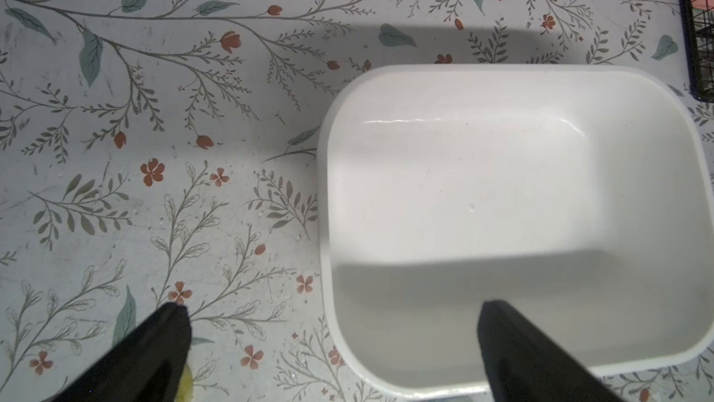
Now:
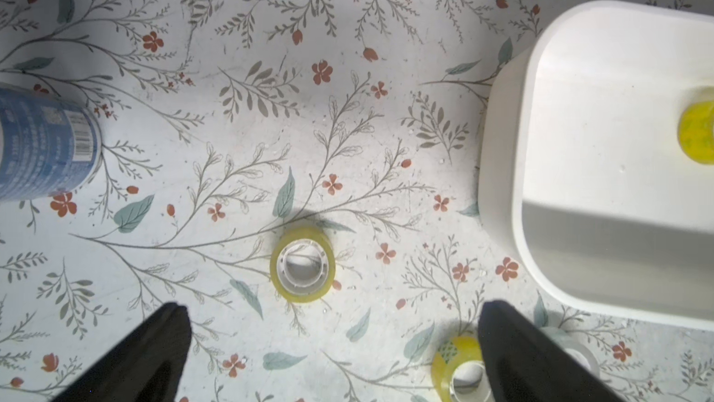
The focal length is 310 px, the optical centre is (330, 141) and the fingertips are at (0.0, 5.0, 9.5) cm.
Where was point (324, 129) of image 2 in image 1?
[162, 234]
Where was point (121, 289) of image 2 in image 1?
out of view
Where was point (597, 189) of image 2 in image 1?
[451, 233]
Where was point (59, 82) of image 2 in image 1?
out of view
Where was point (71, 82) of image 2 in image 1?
out of view
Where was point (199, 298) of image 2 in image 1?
out of view
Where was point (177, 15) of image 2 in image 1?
out of view
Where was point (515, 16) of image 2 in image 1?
[348, 74]
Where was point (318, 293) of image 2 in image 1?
out of view
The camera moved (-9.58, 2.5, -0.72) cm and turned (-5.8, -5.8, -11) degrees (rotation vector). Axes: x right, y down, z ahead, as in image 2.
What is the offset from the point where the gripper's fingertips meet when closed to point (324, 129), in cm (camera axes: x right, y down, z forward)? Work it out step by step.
Same point in image 1: (162, 234)
Lens distortion: small
With the camera's turn undone = (162, 234) rotated by (5.8, 5.8, 11) degrees = (193, 169)
Disparity in x = 193 − 324 = -131 px
Pixels from centre = 193 − 330 = -137 px
Depth = (focal length × move right − pixels from centre × move ahead) / disparity = (310 × (-9.58) − (-137) × (-0.72)) / (-131) = (-2969.8 − 98.64) / (-131) = -3068.44 / (-131) = 23.4 cm
Right of the camera = (x − centre x) × depth / focal length = (324 − 330) × 23.4 / 310 = -0.5 cm
Down from the camera = (y − centre y) × depth / focal length = (129 − 141) × 23.4 / 310 = -0.9 cm
From the fingertips = (right, down, depth) − fingertips = (-0.5, -0.9, 23.4) − (0.0, 5.0, 9.5) = (-0.5, -5.9, 13.9) cm
Between the fingers? no
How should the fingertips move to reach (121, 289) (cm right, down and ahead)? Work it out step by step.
Same point in image 1: out of view, so can't triangulate
Depth ≈ 22.5 cm
Right of the camera ≈ -15.2 cm
Down from the camera ≈ 10.1 cm
From the fingertips = (right, down, depth) − fingertips = (-15.2, 10.1, 22.5) − (0.0, 5.0, 9.5) = (-15.2, 5.1, 13.0) cm
Between the fingers? no
